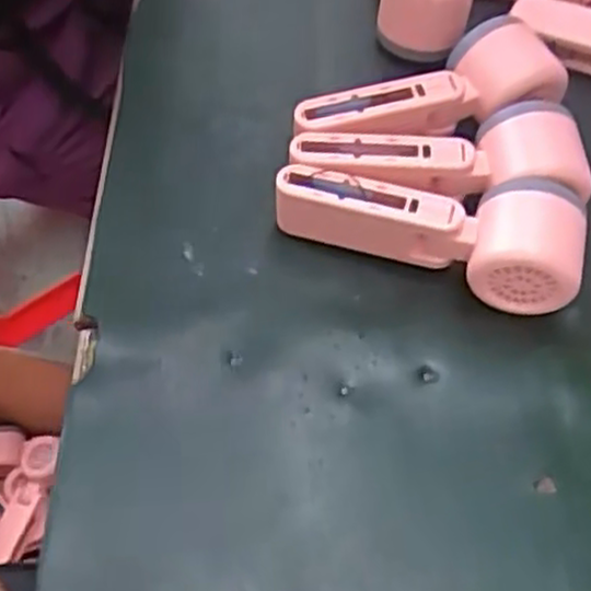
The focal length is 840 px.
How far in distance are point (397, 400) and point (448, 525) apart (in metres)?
0.069

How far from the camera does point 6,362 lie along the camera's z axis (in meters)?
0.993

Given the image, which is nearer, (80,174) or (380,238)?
(380,238)

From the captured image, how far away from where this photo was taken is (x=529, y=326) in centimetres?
46.5

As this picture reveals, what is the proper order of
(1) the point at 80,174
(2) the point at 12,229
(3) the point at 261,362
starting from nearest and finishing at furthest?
1. (3) the point at 261,362
2. (1) the point at 80,174
3. (2) the point at 12,229

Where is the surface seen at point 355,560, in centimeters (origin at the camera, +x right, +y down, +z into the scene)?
(2.8, 12.5, 39.8)

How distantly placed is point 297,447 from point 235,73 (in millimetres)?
224

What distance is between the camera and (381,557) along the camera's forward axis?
0.399 m

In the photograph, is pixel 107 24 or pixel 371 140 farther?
pixel 107 24

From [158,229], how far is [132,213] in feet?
0.057

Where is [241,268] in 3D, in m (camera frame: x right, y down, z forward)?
(-0.031, -0.015, 0.476)

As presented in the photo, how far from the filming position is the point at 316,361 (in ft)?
1.460

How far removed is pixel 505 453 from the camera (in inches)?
16.89

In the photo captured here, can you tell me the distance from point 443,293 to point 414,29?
0.192 m

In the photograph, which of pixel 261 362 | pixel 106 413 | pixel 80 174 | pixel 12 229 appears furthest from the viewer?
pixel 12 229

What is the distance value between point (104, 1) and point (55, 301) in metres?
0.465

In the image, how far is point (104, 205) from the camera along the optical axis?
48.3cm

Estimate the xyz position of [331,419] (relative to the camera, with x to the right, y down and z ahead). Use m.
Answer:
(0.018, 0.064, 0.431)

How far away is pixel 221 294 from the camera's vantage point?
46.9 centimetres

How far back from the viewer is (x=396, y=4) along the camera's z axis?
535mm

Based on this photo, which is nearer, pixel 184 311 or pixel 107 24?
pixel 184 311

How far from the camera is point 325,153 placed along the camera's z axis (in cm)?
47.5

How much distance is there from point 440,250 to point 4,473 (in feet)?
2.737
